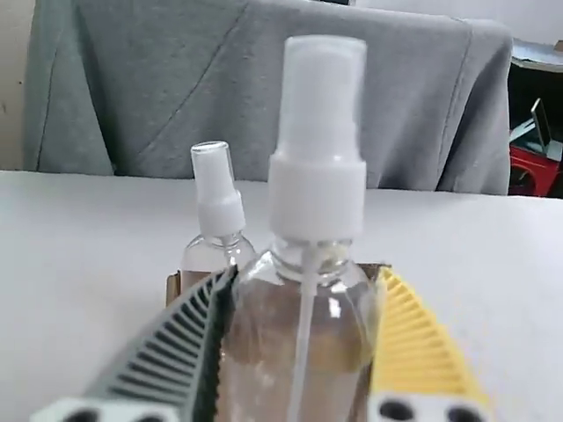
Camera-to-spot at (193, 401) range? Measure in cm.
8.5 cm.

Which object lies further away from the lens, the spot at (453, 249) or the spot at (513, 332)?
The spot at (453, 249).

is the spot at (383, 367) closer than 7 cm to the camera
No.

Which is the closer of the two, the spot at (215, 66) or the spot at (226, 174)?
The spot at (226, 174).

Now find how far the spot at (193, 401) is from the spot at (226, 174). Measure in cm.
13.1 cm.

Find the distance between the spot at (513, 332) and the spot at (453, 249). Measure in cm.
11.6 cm.

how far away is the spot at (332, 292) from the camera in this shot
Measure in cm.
10.3 cm.

